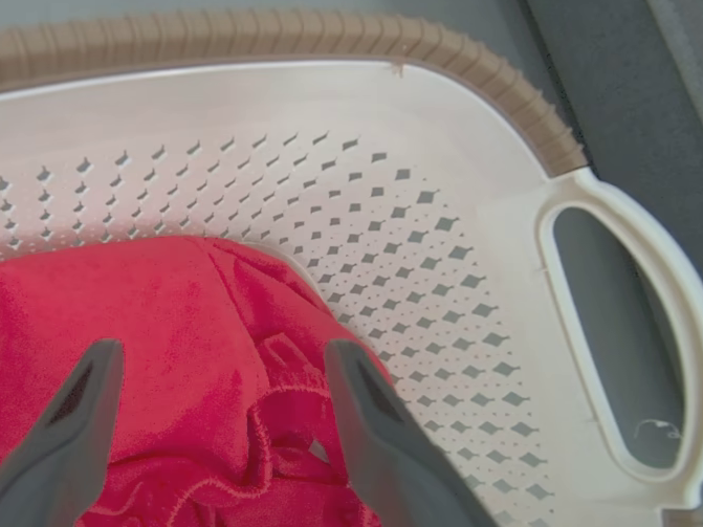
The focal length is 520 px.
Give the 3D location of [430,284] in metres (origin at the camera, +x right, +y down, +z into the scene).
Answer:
(0.030, 0.008, 0.212)

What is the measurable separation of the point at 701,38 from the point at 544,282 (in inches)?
7.29

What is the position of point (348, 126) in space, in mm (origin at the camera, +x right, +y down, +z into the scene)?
(-1, -47, 178)

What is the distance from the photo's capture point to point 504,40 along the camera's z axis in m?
0.393

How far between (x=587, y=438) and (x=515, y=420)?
24 millimetres

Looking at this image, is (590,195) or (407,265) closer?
(590,195)

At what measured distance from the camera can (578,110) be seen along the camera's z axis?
355 millimetres

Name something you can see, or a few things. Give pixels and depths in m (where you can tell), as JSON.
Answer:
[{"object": "clothing", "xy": [185, 306]}, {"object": "handle", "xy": [644, 337], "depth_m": 0.394}]

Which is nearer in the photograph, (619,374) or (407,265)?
(407,265)

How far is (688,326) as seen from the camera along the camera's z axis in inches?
5.96

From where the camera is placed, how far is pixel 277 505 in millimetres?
193

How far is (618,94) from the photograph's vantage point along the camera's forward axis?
32.5 cm

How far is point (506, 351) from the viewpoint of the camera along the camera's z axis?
19.7cm

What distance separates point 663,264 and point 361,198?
99 mm

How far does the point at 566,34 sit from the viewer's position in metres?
0.342

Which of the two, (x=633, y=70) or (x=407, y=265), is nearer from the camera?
(x=407, y=265)

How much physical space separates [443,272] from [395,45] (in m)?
0.090

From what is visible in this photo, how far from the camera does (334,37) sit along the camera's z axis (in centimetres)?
13.8
